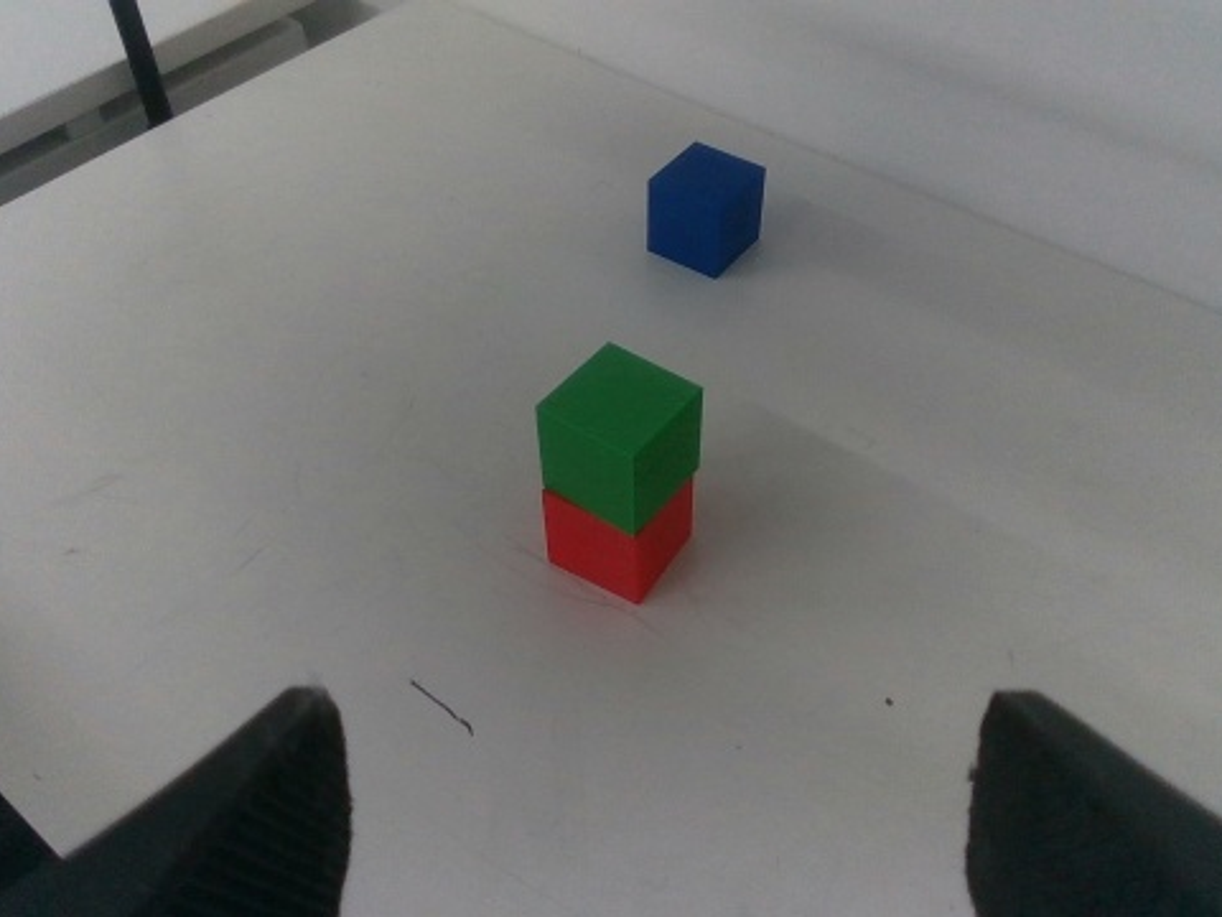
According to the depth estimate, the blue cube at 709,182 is 65.9 cm from the camera.
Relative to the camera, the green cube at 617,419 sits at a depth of 46.3 cm.
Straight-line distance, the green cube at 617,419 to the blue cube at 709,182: 25.0 cm.
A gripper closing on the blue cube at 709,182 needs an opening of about 7.1 cm.
